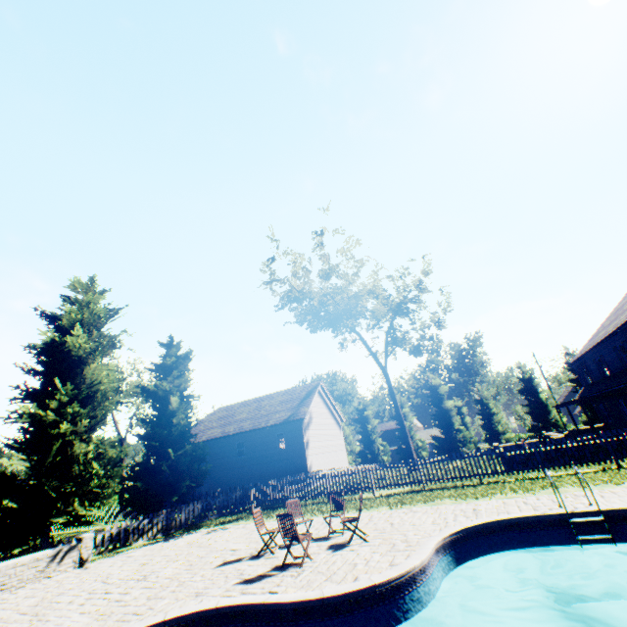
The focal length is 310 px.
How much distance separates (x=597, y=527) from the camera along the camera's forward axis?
7.59 metres

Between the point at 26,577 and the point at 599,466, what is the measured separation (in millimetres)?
22089

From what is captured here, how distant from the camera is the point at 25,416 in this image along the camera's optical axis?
13.6 metres

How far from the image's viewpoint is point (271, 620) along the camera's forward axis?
5.61m

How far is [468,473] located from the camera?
15102 millimetres

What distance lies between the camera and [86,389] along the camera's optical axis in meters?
15.1

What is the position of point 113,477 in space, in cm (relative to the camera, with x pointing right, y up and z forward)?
(-980, -803, 1534)

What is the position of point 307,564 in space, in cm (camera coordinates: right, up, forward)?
(-15, -594, 741)

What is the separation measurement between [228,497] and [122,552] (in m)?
6.87

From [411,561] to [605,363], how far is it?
28725 millimetres

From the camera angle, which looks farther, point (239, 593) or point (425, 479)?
point (425, 479)

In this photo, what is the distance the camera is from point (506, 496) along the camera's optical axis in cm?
1119

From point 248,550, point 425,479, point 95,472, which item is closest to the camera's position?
point 248,550

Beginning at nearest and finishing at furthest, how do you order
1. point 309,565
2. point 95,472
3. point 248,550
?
point 309,565 → point 248,550 → point 95,472

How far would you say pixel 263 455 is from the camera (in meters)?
31.6

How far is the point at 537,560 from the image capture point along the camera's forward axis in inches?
310

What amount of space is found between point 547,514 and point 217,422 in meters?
35.7

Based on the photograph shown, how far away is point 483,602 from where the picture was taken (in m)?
7.48

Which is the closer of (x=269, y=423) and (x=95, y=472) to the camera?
(x=95, y=472)

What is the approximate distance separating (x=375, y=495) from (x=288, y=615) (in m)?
12.5

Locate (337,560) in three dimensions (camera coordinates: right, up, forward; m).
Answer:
(0.56, -5.77, 7.32)

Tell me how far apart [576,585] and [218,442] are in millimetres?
32621
